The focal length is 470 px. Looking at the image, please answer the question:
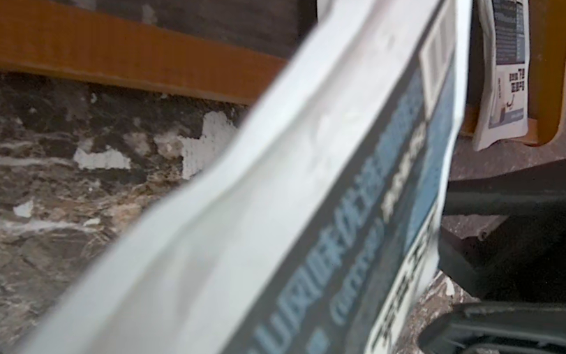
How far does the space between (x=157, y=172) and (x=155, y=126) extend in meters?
0.02

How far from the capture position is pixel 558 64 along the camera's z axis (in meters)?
0.39

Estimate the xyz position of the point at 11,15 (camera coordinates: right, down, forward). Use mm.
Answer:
(-76, -42, 146)

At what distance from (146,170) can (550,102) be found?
0.36 m

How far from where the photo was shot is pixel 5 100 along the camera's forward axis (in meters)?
0.17

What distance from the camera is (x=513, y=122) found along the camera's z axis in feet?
1.13

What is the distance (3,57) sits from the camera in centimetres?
14.4

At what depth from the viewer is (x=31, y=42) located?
149mm

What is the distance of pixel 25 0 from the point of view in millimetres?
148

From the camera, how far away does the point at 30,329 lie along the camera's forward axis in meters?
0.17

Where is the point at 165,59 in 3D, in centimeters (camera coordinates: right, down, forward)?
(-4.1, -3.8, 17.6)

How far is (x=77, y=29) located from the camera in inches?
6.17

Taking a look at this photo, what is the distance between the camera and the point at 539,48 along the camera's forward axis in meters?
0.40

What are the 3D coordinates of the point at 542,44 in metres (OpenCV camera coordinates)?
(0.230, -0.108, 0.402)
